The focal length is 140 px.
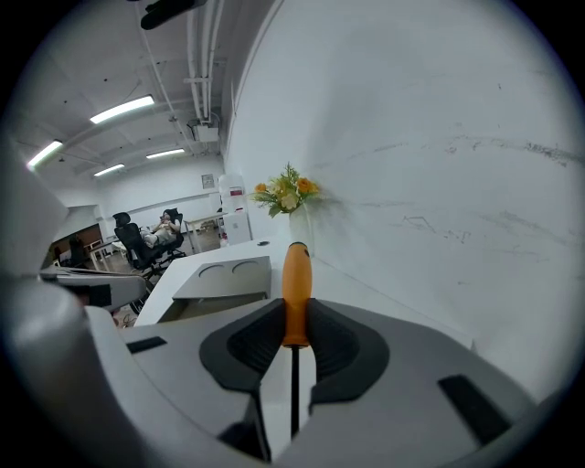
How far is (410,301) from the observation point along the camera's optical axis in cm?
21.8

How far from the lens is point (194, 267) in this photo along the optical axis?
492 millimetres

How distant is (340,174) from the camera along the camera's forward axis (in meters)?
0.319

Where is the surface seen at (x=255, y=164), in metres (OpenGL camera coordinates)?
(-0.301, 0.503, -0.932)

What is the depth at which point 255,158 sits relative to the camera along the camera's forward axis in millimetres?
909

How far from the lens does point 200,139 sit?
282.0cm

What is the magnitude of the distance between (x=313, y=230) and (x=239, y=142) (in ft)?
4.932

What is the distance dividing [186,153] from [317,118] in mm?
5724

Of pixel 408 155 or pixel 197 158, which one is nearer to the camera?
pixel 408 155

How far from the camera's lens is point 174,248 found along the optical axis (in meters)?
2.158

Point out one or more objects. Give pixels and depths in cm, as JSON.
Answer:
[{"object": "screwdriver", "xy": [296, 291], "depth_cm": 11.2}]

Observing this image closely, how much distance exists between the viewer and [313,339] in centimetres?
8.7

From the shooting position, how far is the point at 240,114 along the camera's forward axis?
112.8cm

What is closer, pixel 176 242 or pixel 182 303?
pixel 182 303

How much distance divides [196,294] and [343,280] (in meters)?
0.370

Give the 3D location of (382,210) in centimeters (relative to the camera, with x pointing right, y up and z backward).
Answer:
(17.0, 4.4, -24.8)

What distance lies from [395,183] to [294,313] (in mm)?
260

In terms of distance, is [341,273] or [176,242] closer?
[341,273]
